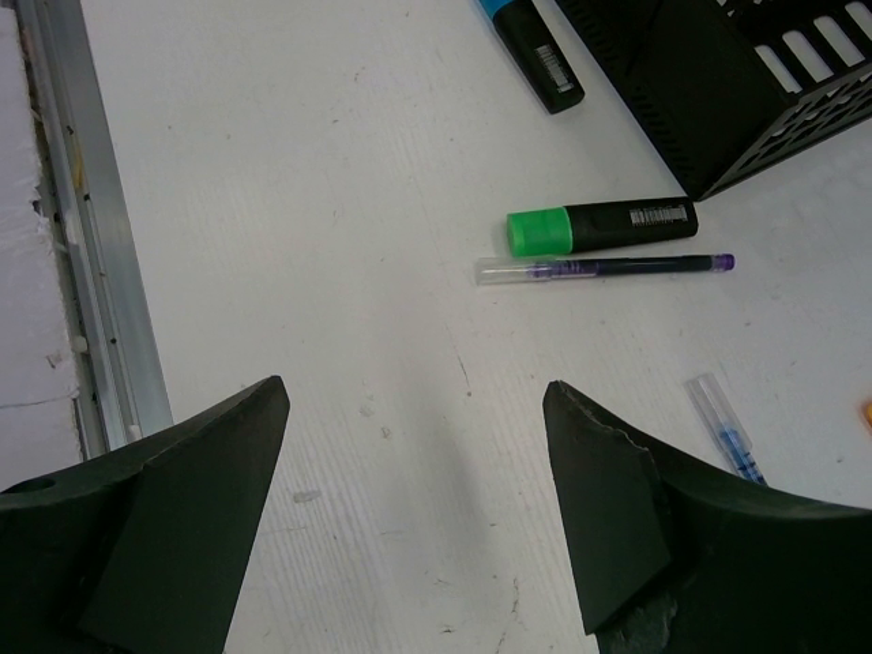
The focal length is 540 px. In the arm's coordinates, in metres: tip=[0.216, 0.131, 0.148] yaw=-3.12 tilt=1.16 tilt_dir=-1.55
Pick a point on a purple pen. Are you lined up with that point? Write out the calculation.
Purple pen: at (492, 271)
Spot straight below the gripper: (421, 435)
Gap right in the picture ≈ 0.038 m
Gap up in the picture ≈ 0.089 m
Picture right, in the arm's axes = (cos(yaw), sin(yaw)) = (cos(-3.12), sin(-3.12)) = (-1.000, -0.022)
Picture up, in the arm's axes = (-sin(yaw), cos(yaw)) = (0.022, -1.000)
Move = gap right · picture right + gap up · picture up = 0.038 · (-1.000, -0.022) + 0.089 · (0.022, -1.000) = (-0.036, -0.090) m
Target = tip + move = (0.216, 0.131) + (-0.036, -0.090) = (0.180, 0.041) m
Length of the move = √((-0.036)² + (-0.090)²) = 0.097 m
Lined up (within 0.02 m)? 0.097 ≥ 0.02, so no
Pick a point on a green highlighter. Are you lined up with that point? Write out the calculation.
Green highlighter: at (582, 228)
Spot straight below the gripper: (421, 435)
Gap right in the picture ≈ 0.086 m
Gap up in the picture ≈ 0.111 m
Picture right, in the arm's axes = (cos(yaw), sin(yaw)) = (cos(-3.12), sin(-3.12)) = (-1.000, -0.022)
Picture up, in the arm's axes = (-sin(yaw), cos(yaw)) = (0.022, -1.000)
Move = gap right · picture right + gap up · picture up = 0.086 · (-1.000, -0.022) + 0.111 · (0.022, -1.000) = (-0.084, -0.113) m
Target = tip + move = (0.216, 0.131) + (-0.084, -0.113) = (0.132, 0.018) m
Length of the move = √((-0.084)² + (-0.113)²) = 0.141 m
Lined up (within 0.02 m)? 0.141 ≥ 0.02, so no
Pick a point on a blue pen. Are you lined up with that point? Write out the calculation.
Blue pen: at (525, 34)
Spot straight below the gripper: (421, 435)
Gap right in the picture ≈ 0.059 m
Gap up in the picture ≈ 0.239 m
Picture right, in the arm's axes = (cos(yaw), sin(yaw)) = (cos(-3.12), sin(-3.12)) = (-1.000, -0.022)
Picture up, in the arm's axes = (-sin(yaw), cos(yaw)) = (0.022, -1.000)
Move = gap right · picture right + gap up · picture up = 0.059 · (-1.000, -0.022) + 0.239 · (0.022, -1.000) = (-0.054, -0.240) m
Target = tip + move = (0.216, 0.131) + (-0.054, -0.240) = (0.162, -0.109) m
Length of the move = √((-0.054)² + (-0.240)²) = 0.246 m
Lined up (within 0.02 m)? 0.246 ≥ 0.02, so no
